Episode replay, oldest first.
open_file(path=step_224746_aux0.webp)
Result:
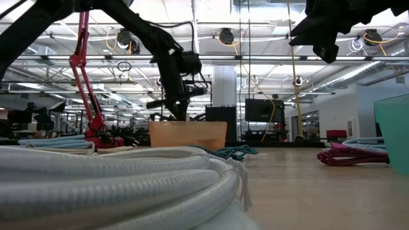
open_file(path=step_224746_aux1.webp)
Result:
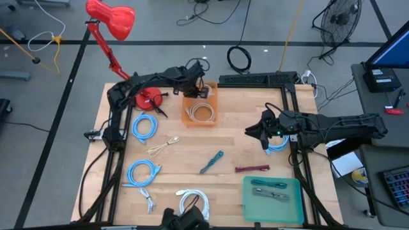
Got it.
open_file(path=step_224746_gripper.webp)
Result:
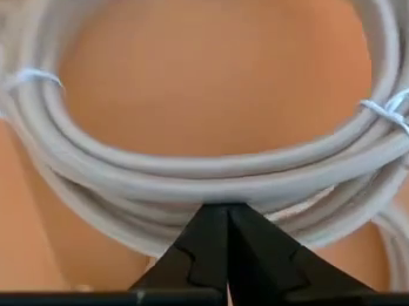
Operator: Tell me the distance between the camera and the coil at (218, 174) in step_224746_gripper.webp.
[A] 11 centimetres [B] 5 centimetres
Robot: [A]
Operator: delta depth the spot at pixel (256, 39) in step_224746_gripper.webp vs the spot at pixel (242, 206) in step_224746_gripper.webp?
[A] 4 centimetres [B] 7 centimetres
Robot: [B]
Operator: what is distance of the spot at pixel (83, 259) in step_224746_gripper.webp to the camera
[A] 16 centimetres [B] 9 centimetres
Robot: [A]
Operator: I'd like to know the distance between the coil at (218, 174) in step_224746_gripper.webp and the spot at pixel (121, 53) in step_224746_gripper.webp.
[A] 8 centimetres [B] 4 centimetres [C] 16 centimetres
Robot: [A]
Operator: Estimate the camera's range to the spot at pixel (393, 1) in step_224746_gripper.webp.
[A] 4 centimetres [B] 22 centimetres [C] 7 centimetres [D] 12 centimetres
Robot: [D]
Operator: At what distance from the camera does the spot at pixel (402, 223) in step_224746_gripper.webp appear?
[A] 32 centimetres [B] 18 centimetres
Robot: [B]
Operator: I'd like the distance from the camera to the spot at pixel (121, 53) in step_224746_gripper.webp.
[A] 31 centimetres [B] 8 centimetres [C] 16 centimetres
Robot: [C]
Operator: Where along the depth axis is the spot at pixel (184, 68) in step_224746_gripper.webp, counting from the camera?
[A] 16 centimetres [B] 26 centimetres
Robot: [A]
